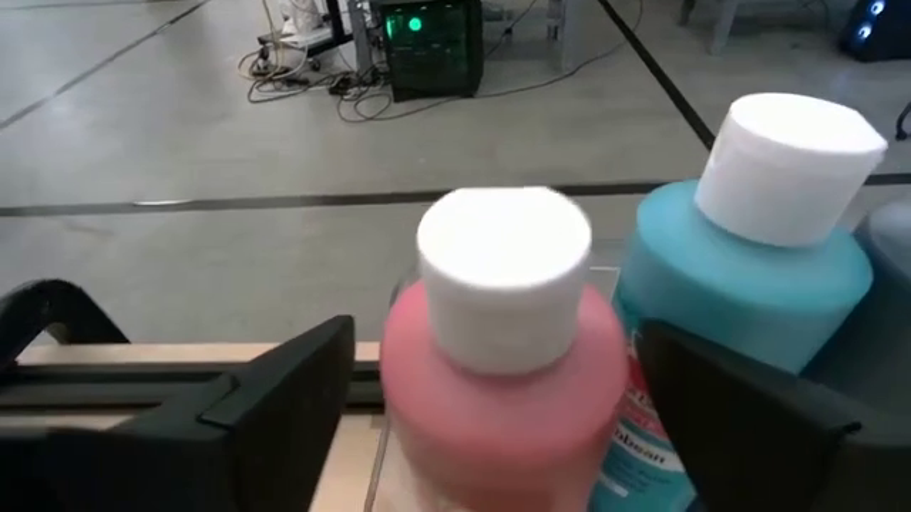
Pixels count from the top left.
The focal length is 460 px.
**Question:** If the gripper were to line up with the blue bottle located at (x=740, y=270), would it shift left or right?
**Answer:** right

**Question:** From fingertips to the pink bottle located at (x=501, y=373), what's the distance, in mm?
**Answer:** 29 millimetres

